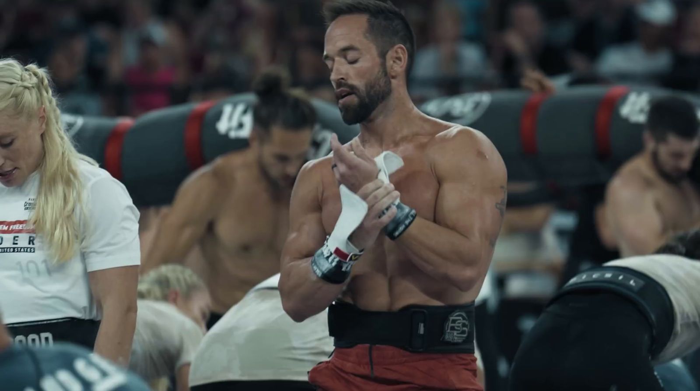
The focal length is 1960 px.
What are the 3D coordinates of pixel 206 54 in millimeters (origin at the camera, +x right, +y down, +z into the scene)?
(-1097, -1082, 15006)

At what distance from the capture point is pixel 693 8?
1308 cm

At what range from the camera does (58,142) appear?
4570mm

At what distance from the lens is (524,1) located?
1417cm

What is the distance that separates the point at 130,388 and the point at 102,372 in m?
0.05

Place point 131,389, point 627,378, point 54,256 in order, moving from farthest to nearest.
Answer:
point 627,378 → point 54,256 → point 131,389

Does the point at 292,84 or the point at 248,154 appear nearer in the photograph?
the point at 248,154

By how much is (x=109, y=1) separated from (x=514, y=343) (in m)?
5.60

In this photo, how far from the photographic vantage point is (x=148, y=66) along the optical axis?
14224mm

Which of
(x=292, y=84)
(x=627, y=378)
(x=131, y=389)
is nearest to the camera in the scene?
(x=131, y=389)

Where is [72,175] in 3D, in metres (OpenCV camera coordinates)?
(-0.64, -0.05, 4.53)

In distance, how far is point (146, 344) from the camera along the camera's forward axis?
615 cm

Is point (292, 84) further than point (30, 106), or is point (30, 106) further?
point (292, 84)

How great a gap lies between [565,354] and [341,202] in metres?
1.36

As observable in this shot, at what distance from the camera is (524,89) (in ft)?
32.9

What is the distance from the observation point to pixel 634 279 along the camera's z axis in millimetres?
5669

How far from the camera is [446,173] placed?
461 centimetres

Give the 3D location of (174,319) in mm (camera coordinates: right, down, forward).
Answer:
(-576, 406, 6428)

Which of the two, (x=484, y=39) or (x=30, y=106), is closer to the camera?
(x=30, y=106)

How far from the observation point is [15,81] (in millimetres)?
4422

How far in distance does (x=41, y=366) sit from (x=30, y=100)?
1.62 meters

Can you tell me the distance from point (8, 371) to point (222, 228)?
5.23 meters

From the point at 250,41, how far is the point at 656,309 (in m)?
9.47
